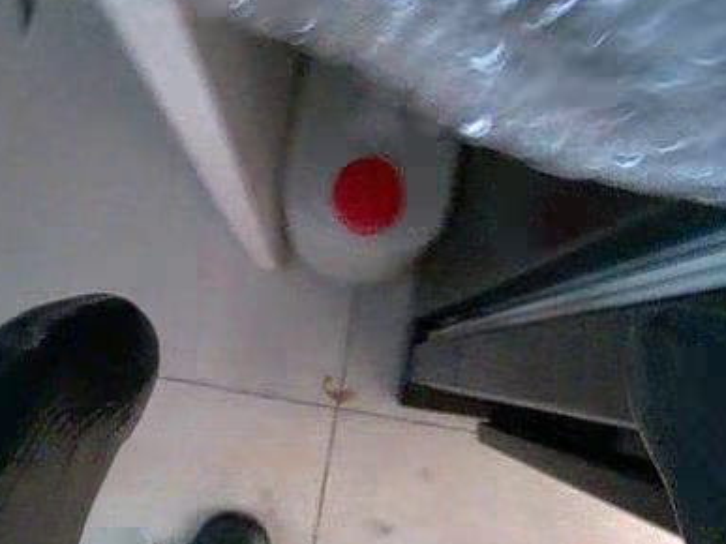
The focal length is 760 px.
- the surface at (378,539) z-depth: 64.3 centimetres
- 3D dist the surface at (175,381) to the red-capped white jug at (364,194): 24.4 centimetres
- dist the surface at (10,456) to the surface at (698,518): 7.5 centimetres
- farther from lens, the red-capped white jug at (364,194) or the surface at (21,332): the red-capped white jug at (364,194)
